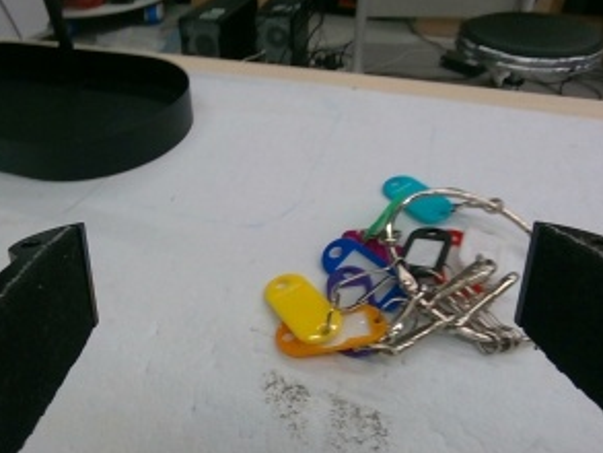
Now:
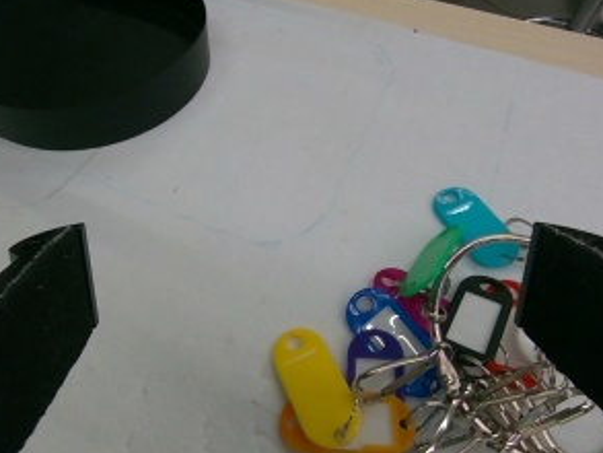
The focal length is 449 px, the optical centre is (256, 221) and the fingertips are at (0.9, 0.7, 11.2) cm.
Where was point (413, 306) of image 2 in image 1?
[374, 245]
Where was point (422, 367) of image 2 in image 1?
[388, 284]
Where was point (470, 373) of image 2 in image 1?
[425, 282]
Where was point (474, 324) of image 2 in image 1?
[424, 255]
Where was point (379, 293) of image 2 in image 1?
[346, 242]
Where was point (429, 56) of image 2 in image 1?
[367, 102]
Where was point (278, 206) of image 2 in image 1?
[259, 201]
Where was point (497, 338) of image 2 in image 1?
[442, 260]
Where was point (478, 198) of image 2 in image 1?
[416, 181]
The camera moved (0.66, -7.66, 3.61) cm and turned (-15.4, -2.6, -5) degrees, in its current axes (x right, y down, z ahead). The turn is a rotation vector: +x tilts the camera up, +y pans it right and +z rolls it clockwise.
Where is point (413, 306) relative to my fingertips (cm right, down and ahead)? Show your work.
Match in image 1: (374, 245)
Lens distortion: small
Without the rotation = (374, 245) rotated by (15.4, 2.6, 5) degrees = (401, 134)
Shift in y = 134 - 306 = -172 px
Pixels from centre = 134 - 221 = -87 px
Depth = (focal length * move down - pixels from centre * move ahead) / shift = (449 * (-7.66) - (-87) * 3.61) / (-172) = (-3439.34 - (-314.07)) / (-172) = -3125.27 / (-172) = 18.2 cm
Right of the camera = (x - centre x) * depth / focal length = (413 - 256) * 18.2 / 449 = 6.4 cm
Down from the camera = (y - centre y) * depth / focal length = (306 - 221) * 18.2 / 449 = 3.4 cm
From the fingertips = (right, down, depth) - fingertips = (6.4, 3.4, 18.2) - (0.9, 0.7, 11.2) = (5.5, 2.7, 7.0) cm
If I closed now, would that point be between the fingertips? no
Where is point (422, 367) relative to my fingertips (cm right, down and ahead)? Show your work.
Match in image 1: (388, 284)
Lens distortion: small
Without the rotation = (388, 284) rotated by (15.4, 2.6, 5) degrees = (409, 175)
Shift in y = 175 - 367 = -192 px
Pixels from centre = 175 - 221 = -46 px
Depth = (focal length * move down - pixels from centre * move ahead) / shift = (449 * (-7.66) - (-46) * 3.61) / (-192) = (-3439.34 - (-166.06)) / (-192) = -3273.28 / (-192) = 17.0 cm
Right of the camera = (x - centre x) * depth / focal length = (422 - 256) * 17.0 / 449 = 6.3 cm
Down from the camera = (y - centre y) * depth / focal length = (367 - 221) * 17.0 / 449 = 5.5 cm
From the fingertips = (right, down, depth) - fingertips = (6.3, 5.5, 17.0) - (0.9, 0.7, 11.2) = (5.4, 4.8, 5.8) cm
If I closed now, would that point be between the fingertips? no
